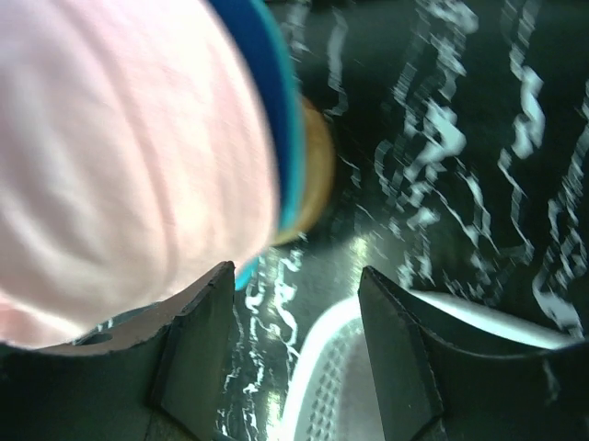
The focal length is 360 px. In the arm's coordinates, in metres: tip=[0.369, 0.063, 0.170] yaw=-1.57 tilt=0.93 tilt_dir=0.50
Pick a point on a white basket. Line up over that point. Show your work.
White basket: at (329, 406)
Spot straight below the gripper: (407, 233)
Error right in the image: about -0.039 m
Error up in the image: about -0.127 m
Image right, in the arm's axes = (cos(yaw), sin(yaw)) = (cos(-1.57), sin(-1.57)) = (0.001, -1.000)
Image up, in the arm's axes = (-sin(yaw), cos(yaw)) = (1.000, 0.001)
Move = error right * image right + error up * image up = -0.039 * (0.001, -1.000) + (-0.127) * (1.000, 0.001) = (-0.127, 0.039) m
Target = tip + move = (0.369, 0.063) + (-0.127, 0.039) = (0.242, 0.102) m
Length of the move = sqrt((-0.127)^2 + 0.039^2) = 0.133 m
Lined up before the move (within 0.02 m)? 0.133 >= 0.02, so no
